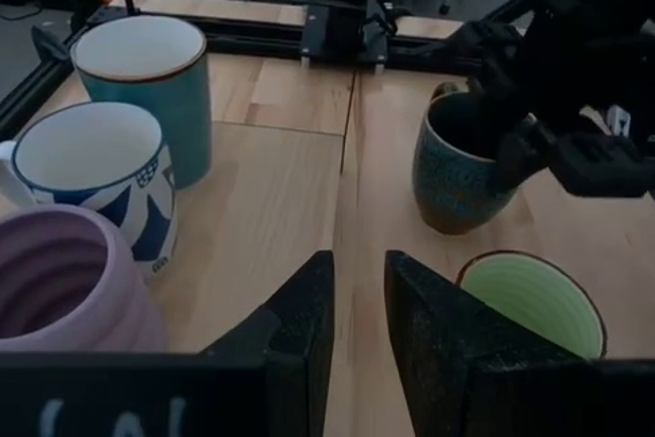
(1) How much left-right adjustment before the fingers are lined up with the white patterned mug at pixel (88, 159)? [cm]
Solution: left: 14.6 centimetres
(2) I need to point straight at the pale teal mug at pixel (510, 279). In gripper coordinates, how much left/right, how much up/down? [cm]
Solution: right: 11.4 centimetres, down: 9.7 centimetres
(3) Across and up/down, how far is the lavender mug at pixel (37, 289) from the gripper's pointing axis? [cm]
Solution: left: 17.0 centimetres, down: 7.3 centimetres
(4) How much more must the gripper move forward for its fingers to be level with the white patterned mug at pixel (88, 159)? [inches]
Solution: ~5.6 inches
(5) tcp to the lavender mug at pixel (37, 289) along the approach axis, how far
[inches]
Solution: ~4.3 inches
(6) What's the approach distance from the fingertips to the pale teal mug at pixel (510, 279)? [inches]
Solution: ~6.4 inches
